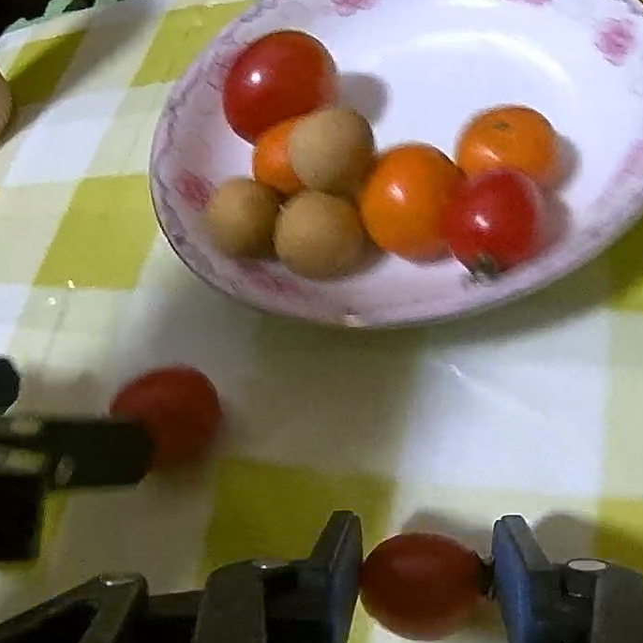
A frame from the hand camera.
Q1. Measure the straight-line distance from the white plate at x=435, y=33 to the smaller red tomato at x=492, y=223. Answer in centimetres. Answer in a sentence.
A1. Measured point to point, the white plate at x=435, y=33 and the smaller red tomato at x=492, y=223 are 12.6 centimetres apart.

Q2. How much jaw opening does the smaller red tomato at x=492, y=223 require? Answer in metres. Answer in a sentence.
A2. Edge to edge, the smaller red tomato at x=492, y=223 spans 0.028 metres.

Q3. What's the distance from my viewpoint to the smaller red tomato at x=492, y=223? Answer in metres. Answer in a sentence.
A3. The smaller red tomato at x=492, y=223 lies at roughly 0.182 metres from the camera.

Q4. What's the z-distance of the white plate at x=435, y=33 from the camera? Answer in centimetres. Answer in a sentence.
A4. The white plate at x=435, y=33 sits 26.0 centimetres from the camera.

